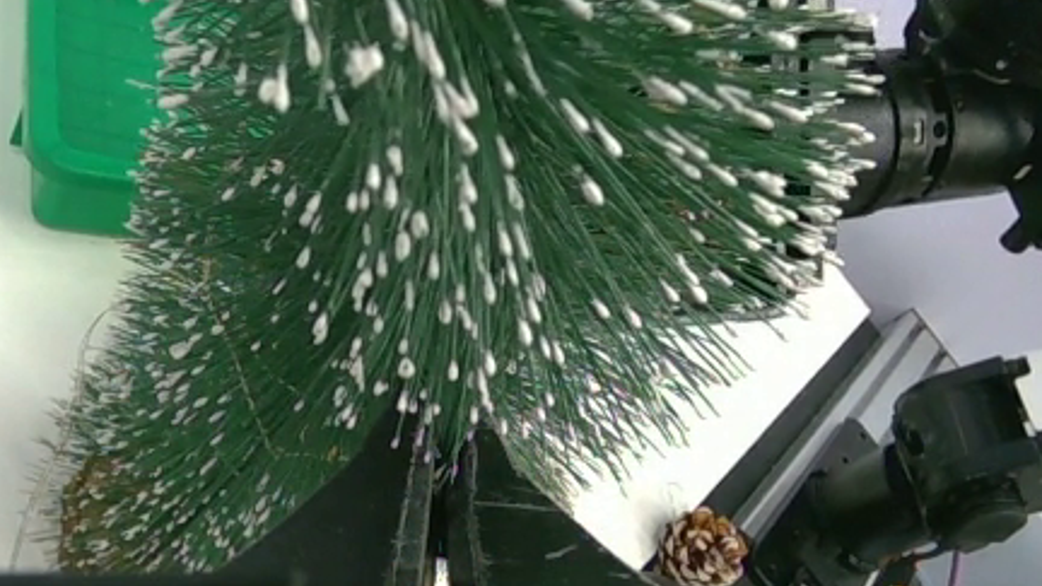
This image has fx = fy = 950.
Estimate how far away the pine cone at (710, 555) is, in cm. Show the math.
Real size ≈ 4.5 cm
Edges: (664, 532), (741, 571)
Apparent size = √((741 − 664)² + (571 − 532)²) = 86 px
Distance = focal length × real size / apparent size = 950 × 4.5 / 86 = 49.7 cm
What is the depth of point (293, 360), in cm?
15.4
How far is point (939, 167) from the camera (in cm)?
32.1
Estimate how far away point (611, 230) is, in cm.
12.5
